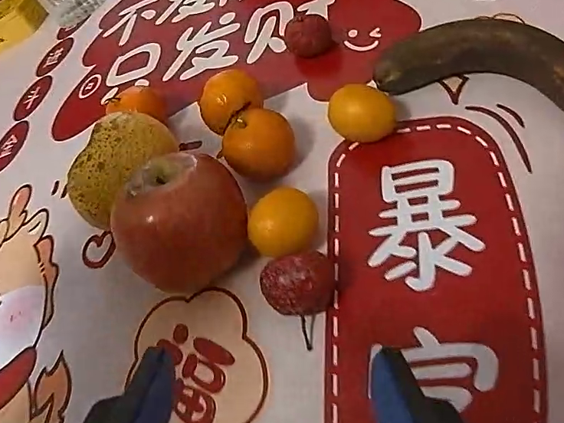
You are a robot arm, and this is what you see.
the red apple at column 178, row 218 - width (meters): 0.066
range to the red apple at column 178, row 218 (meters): 0.206
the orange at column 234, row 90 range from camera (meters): 0.260
